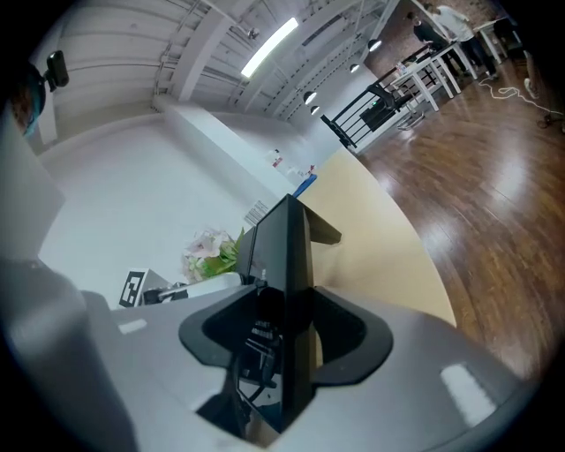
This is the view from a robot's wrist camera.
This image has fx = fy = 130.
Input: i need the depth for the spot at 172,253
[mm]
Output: The spot at 172,253 sits about 760 mm away.
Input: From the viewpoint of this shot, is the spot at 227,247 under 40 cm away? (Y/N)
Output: Y
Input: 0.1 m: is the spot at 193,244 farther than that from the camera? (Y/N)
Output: Y
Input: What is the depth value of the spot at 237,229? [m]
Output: It's 1.198 m away.
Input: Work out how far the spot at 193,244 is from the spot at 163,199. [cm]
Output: Just about 107.5 cm.
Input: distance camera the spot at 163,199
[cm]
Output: About 85.7 cm.
